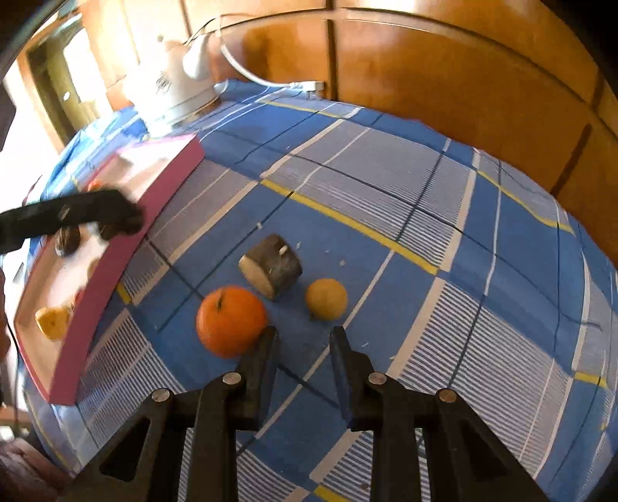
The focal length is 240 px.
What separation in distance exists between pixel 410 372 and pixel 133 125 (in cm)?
64.7

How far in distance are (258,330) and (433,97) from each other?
353 mm

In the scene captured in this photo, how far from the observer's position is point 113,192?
8.9 cm

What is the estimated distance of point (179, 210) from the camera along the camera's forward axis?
0.20 metres

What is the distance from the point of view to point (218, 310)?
0.11 m

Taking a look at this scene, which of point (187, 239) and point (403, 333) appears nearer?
point (403, 333)

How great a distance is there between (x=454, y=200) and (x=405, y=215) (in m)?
0.06

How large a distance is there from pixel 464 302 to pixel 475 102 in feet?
0.90

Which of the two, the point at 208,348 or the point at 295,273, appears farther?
the point at 295,273

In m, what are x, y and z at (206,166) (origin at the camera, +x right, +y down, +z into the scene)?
(-0.107, -0.112, 0.226)

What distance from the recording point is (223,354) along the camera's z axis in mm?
110

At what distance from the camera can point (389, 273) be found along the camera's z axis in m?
0.15

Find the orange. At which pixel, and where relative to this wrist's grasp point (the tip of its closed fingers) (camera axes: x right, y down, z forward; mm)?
(231, 321), offset (-36, -12, -21)

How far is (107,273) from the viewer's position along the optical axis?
0.14 metres

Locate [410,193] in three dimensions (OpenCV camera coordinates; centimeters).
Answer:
(9.2, -6.7, 18.5)

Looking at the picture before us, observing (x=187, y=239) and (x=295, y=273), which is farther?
(x=187, y=239)

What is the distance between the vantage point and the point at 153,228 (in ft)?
0.61

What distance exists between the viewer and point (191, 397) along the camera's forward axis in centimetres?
6.9

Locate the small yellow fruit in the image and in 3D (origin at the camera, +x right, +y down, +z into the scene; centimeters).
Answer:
[326, 299], at (1.2, 1.6, 12.9)
